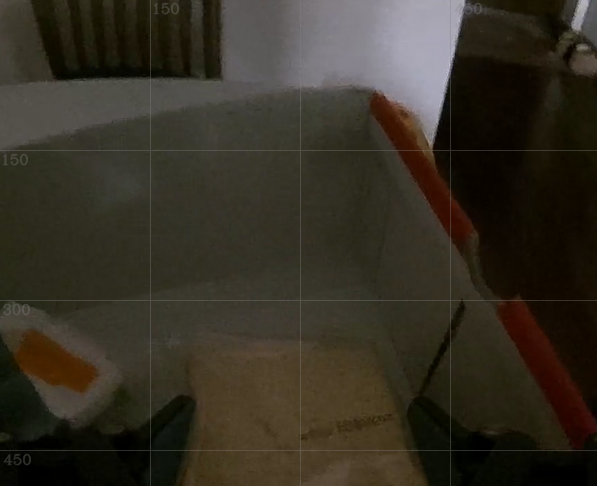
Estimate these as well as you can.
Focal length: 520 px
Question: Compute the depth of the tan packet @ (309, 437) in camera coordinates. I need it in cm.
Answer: 12.9 centimeters

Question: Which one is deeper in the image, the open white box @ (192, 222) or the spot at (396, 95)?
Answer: The spot at (396, 95)

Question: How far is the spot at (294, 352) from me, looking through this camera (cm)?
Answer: 15.6 centimeters

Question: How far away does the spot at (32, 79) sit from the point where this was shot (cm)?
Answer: 113.2 centimeters

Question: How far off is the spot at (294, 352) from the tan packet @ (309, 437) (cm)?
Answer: 3.3 centimeters

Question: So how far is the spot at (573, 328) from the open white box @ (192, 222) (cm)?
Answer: 121.5 centimeters

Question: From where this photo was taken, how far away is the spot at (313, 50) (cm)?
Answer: 111.4 centimeters

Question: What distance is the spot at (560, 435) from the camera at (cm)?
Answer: 12.6 centimeters

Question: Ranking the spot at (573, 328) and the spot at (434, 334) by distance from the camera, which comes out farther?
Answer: The spot at (573, 328)

